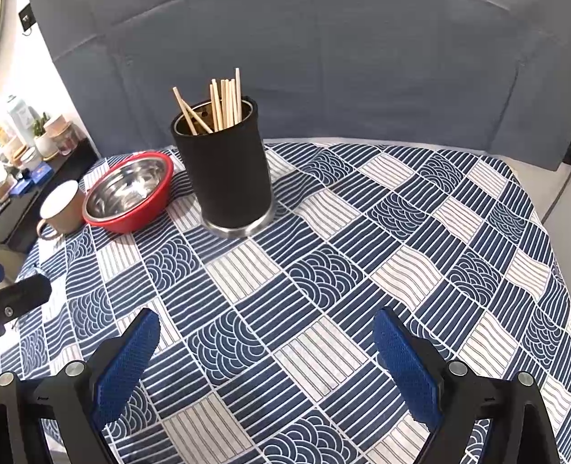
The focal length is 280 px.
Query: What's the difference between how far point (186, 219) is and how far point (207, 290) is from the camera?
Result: 8.3 centimetres
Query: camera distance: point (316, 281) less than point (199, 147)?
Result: No
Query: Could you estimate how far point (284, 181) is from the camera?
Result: 46.0 centimetres
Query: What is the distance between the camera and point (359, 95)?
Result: 43.6 centimetres
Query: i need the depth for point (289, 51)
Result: 38.9 centimetres
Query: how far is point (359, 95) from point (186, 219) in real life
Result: 36.2 centimetres
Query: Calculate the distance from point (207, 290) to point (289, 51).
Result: 38.8 centimetres
